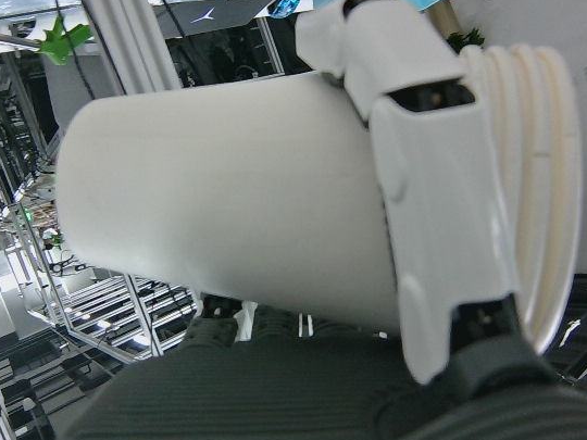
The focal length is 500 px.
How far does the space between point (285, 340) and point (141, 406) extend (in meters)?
0.032

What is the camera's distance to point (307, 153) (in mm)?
109

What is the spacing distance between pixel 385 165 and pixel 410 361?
1.34 inches

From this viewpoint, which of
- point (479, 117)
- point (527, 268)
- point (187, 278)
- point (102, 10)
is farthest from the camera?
point (102, 10)

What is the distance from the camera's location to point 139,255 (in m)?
0.141

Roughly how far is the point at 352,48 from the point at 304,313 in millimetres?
68

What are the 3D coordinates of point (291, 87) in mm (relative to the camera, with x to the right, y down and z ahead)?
(0, -31, 116)

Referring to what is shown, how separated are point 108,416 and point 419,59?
7.9 centimetres

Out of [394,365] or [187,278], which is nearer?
[394,365]

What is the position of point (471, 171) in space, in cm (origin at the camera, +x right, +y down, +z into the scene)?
(2.7, -0.7, 7.6)

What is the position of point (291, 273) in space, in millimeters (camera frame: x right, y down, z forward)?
(0, 12, 117)

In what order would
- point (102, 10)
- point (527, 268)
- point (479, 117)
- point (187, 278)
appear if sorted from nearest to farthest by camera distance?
point (479, 117)
point (527, 268)
point (187, 278)
point (102, 10)

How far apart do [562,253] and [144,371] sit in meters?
0.086

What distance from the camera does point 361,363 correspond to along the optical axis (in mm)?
96

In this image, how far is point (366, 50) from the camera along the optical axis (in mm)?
88

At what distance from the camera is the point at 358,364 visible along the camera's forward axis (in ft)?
0.314

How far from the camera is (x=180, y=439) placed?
79 millimetres

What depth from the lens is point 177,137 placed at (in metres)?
0.124

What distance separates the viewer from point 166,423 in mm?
82

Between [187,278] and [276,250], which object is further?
[187,278]

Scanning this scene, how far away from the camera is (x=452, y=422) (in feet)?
0.237

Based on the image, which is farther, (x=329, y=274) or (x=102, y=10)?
(x=102, y=10)

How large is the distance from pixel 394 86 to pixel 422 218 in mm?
22
